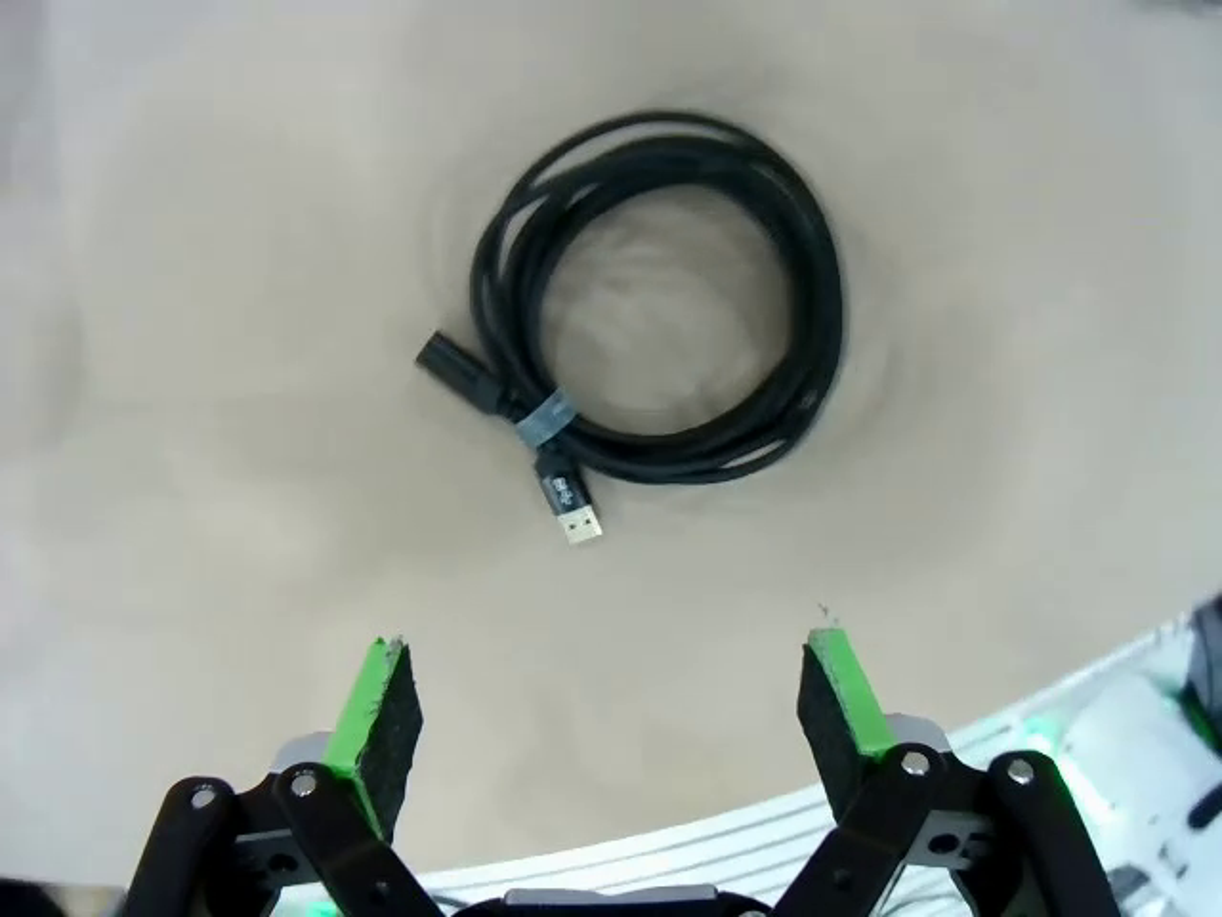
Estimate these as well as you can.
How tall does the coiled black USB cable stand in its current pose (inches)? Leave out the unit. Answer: 0.8
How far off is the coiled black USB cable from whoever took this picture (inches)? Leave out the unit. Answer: 8.4
